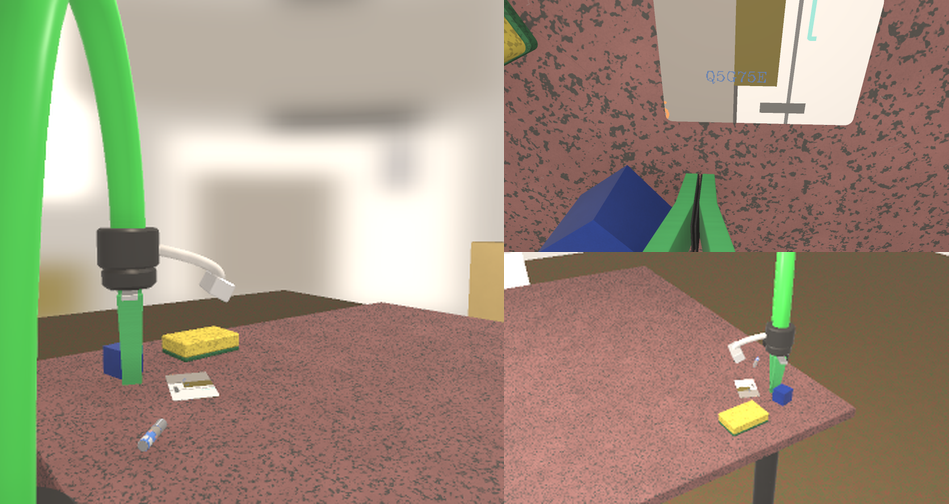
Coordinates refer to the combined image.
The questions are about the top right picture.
the surface at (576, 18) → the cube located at (611, 217) length	3 inches
the surface at (784, 195) z-depth	6 inches
the card located at (765, 59) depth estimate	4 inches
distance from camera to the cube located at (611, 217)	4 inches
depth to the surface at (890, 143)	5 inches
the surface at (694, 80) camera distance	4 inches
